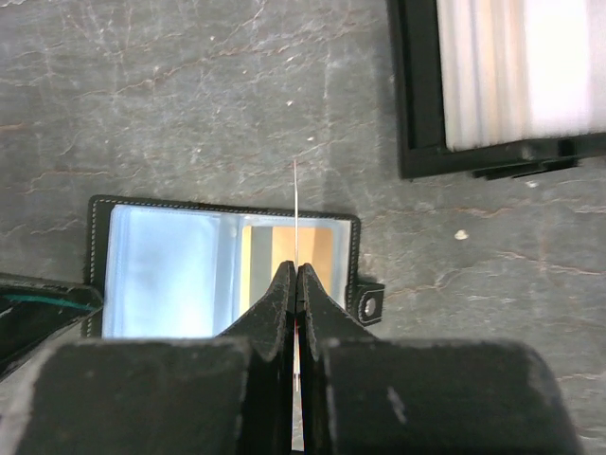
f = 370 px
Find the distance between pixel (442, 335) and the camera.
Roughly 23.6 cm from the viewpoint.

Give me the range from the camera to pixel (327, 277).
Around 23.3 cm.

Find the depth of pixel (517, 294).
The camera is 23.6 cm from pixel (517, 294).

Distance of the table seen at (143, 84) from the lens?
About 23.1 cm.

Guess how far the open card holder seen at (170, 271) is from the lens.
22.2 cm, roughly.

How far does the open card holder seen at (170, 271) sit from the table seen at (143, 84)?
Best guess: 11.8 cm.

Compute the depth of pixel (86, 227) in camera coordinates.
It's roughly 23.1 cm from the lens.

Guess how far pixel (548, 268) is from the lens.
I'd estimate 23.6 cm.

